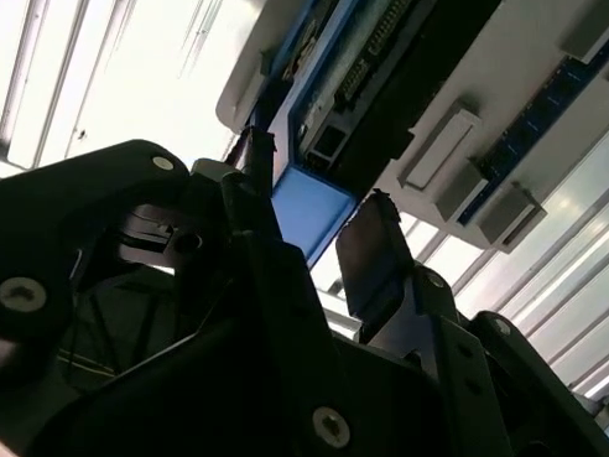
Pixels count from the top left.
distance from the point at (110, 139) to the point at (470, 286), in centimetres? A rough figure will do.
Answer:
Around 27cm.
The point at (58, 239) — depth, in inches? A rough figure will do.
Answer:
Around 3in.
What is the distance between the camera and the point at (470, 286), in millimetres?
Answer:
Around 368mm.
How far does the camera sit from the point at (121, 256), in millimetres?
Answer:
Around 100mm.
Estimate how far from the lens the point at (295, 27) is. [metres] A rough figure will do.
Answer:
Around 0.24m.
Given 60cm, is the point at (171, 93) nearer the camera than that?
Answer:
Yes.
